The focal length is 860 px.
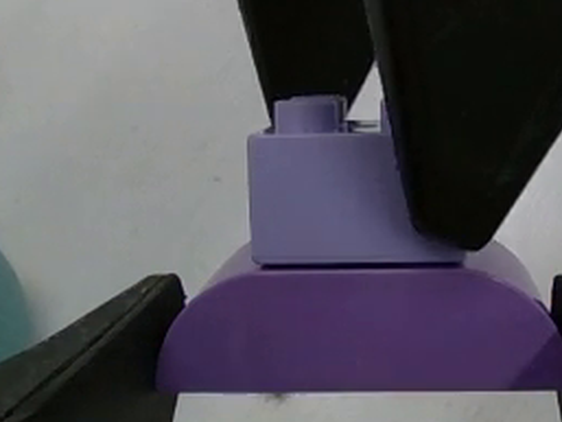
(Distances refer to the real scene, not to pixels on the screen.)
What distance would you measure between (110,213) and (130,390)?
0.302 m

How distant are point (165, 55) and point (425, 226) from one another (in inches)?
13.65

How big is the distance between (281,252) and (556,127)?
0.046 m

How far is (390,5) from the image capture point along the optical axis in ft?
0.333

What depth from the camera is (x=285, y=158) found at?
12.8 cm

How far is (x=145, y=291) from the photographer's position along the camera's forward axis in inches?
5.51

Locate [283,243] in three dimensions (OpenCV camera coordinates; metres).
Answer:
(0.001, 0.005, 0.132)

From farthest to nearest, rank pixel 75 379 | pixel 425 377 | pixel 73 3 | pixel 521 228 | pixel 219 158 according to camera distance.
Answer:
pixel 73 3 > pixel 219 158 > pixel 521 228 > pixel 425 377 > pixel 75 379

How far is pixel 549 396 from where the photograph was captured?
1.112ft

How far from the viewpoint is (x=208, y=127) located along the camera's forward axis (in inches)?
16.67

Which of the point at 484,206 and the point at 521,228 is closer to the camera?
the point at 484,206

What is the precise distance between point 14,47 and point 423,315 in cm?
39.0

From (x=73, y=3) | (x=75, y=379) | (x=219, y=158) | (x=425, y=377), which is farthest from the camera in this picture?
(x=73, y=3)

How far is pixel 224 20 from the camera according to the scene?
17.56 inches

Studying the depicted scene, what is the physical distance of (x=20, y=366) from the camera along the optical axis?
0.107m

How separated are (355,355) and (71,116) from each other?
1.117ft

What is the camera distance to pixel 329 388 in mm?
131

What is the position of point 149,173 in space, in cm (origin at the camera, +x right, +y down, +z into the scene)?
(-6.1, -1.8, 42.1)

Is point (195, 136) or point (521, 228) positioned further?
point (195, 136)

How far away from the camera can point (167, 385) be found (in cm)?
13.5

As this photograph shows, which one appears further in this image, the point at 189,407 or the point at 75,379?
the point at 189,407

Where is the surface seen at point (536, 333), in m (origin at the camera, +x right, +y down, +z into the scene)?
(0.038, 0.018, 0.124)

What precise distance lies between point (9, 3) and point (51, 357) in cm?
40.9
